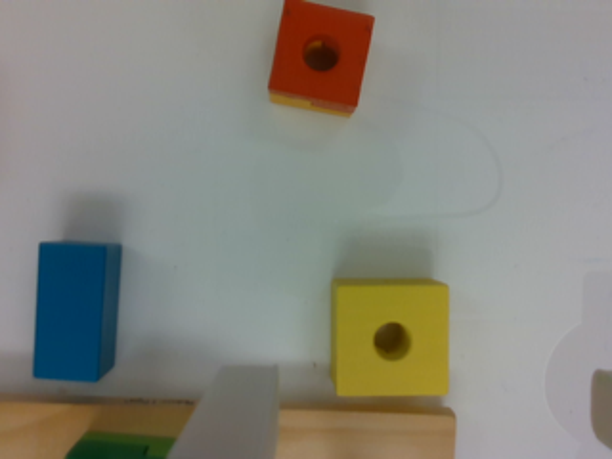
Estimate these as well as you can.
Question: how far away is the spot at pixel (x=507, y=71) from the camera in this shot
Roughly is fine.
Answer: Maybe 29 cm.

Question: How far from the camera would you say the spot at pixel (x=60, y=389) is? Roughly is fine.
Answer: Its depth is about 29 cm.

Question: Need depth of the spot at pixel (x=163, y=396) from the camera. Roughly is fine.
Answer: Depth: 29 cm.

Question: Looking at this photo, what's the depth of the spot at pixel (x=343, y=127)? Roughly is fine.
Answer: Maybe 29 cm.

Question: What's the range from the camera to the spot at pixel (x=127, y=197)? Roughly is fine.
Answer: I'd estimate 29 cm.

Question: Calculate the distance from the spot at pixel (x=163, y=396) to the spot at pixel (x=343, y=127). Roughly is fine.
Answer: About 16 cm apart.

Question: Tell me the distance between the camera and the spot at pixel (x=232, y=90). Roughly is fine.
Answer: Depth: 29 cm.

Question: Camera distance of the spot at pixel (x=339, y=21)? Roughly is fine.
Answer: Depth: 26 cm.

